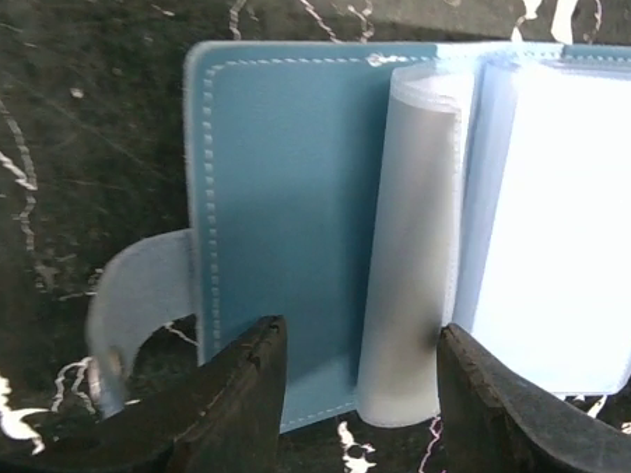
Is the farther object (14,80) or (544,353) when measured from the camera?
(544,353)

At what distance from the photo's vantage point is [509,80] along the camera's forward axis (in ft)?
0.47

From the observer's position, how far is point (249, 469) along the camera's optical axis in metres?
0.10

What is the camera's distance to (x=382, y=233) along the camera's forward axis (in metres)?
0.14

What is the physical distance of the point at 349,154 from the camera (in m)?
0.15

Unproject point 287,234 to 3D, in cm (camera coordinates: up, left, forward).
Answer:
(0.0, 0.6, 15.1)

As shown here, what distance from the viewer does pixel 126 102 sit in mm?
150

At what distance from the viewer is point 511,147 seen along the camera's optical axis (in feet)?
0.48

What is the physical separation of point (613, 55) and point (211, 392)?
0.449 ft

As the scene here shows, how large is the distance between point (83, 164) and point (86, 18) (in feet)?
0.11

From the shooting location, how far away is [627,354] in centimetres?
17.6

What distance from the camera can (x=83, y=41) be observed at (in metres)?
0.14

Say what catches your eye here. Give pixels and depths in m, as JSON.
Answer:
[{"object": "credit cards", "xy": [584, 209], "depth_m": 0.155}]

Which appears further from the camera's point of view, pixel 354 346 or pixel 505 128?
pixel 354 346

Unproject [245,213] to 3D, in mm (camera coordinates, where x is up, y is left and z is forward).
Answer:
(5, 16, 147)

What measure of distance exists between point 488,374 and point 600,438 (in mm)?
30

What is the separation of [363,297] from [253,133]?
5.3cm
